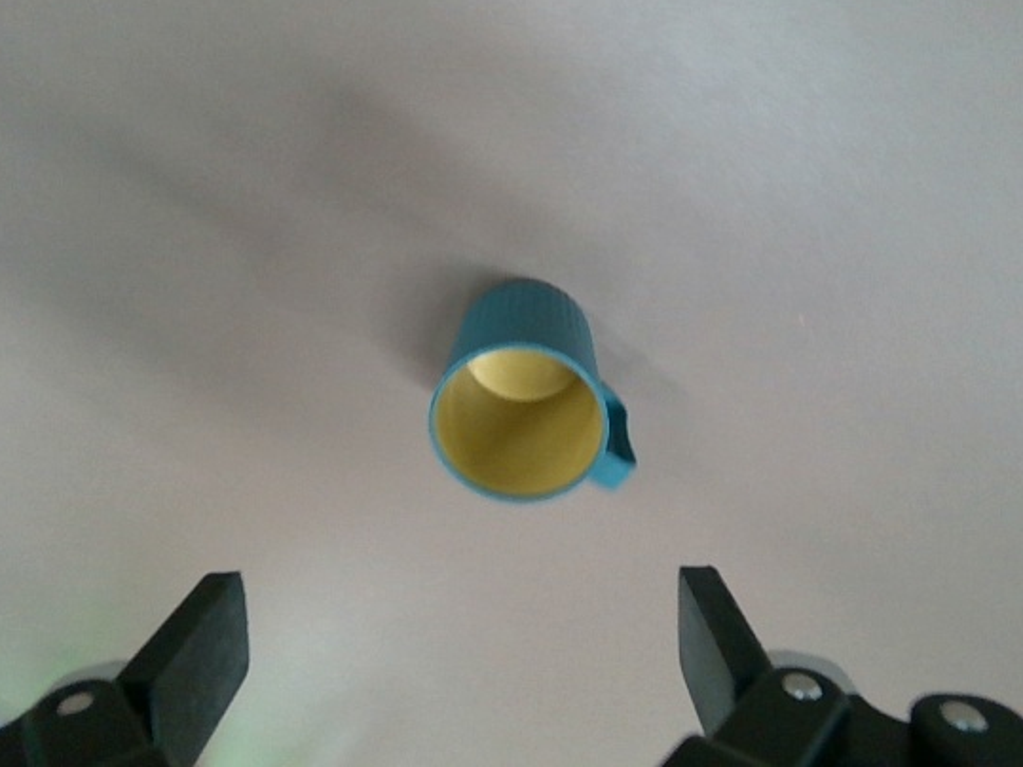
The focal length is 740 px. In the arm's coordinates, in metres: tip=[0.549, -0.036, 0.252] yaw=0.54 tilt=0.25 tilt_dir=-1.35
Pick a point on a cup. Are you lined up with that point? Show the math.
Cup: pixel (526, 416)
Where the gripper would land: (523, 264)
Error right in the image ≈ 0.002 m
Error up in the image ≈ -0.080 m
Image right, in the arm's axes = (cos(yaw), sin(yaw)) = (cos(0.54), sin(0.54)) = (0.858, 0.514)
Image up, in the arm's axes = (-sin(yaw), cos(yaw)) = (-0.514, 0.858)
Move = error right × image right + error up × image up = 0.002 × (0.858, 0.514) + (-0.080) × (-0.514, 0.858) = (0.043, -0.068) m
Goal = tip + move = (0.549, -0.036) + (0.043, -0.068) = (0.592, -0.104) m
Length of the move = √(0.043² + (-0.068)²) = 0.080 m
Lined up (within 0.02 m)? 0.080 ≥ 0.02, so no
